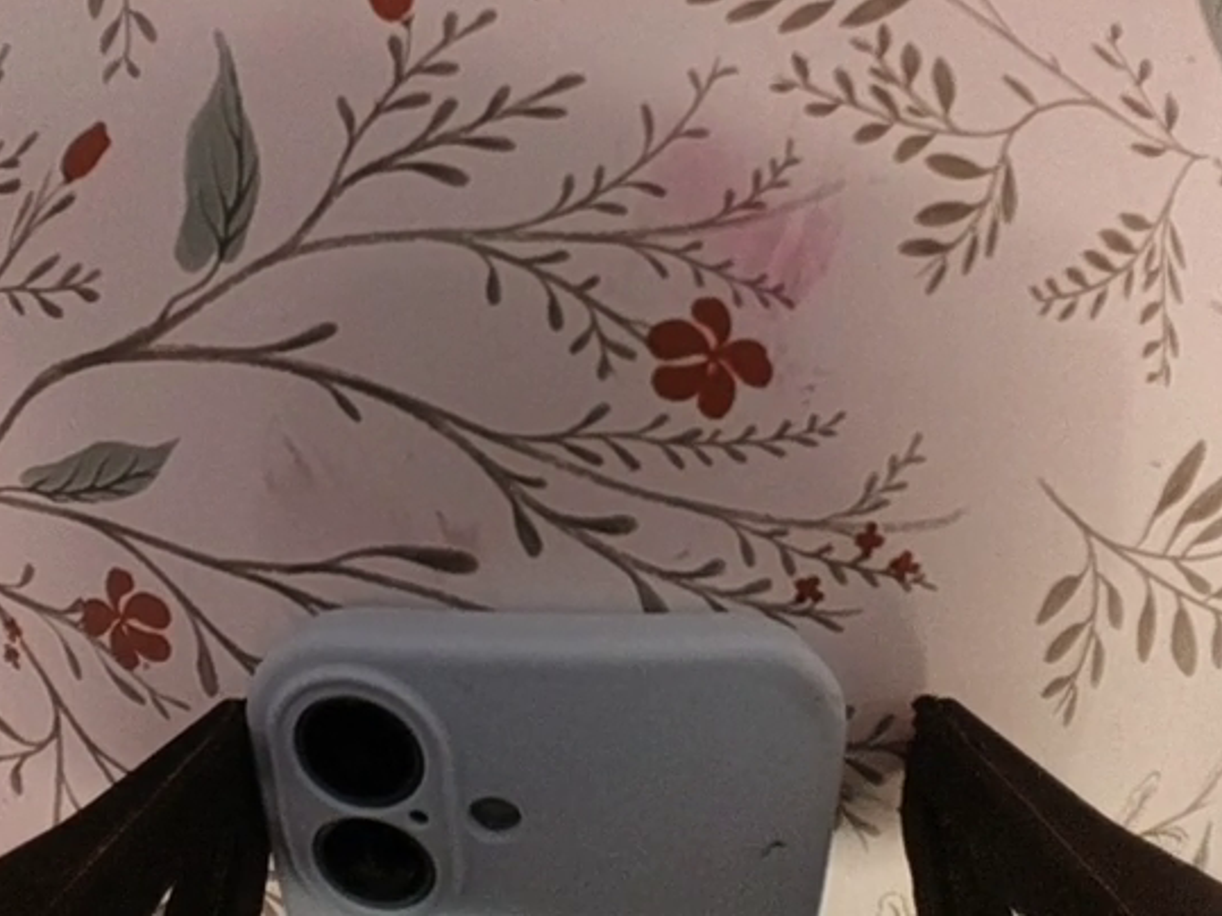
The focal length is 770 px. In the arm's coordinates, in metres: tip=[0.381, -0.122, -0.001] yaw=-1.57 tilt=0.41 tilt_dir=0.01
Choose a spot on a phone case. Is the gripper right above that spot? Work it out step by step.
Phone case: pixel (547, 758)
Going straight down, the gripper lands at: (587, 752)
Error right in the image ≈ -0.005 m
Error up in the image ≈ 0.005 m
Image right, in the arm's axes = (cos(yaw), sin(yaw)) = (cos(-1.57), sin(-1.57)) = (0.001, -1.000)
Image up, in the arm's axes = (-sin(yaw), cos(yaw)) = (1.000, 0.001)
Move = error right × image right + error up × image up = -0.005 × (0.001, -1.000) + 0.005 × (1.000, 0.001) = (0.005, 0.005) m
New position = tip + move = (0.381, -0.122) + (0.005, 0.005) = (0.386, -0.117) m
Distance to move = √(0.005² + 0.005²) = 0.007 m
Lined up (within 0.02 m)? 0.007 < 0.02, so yes
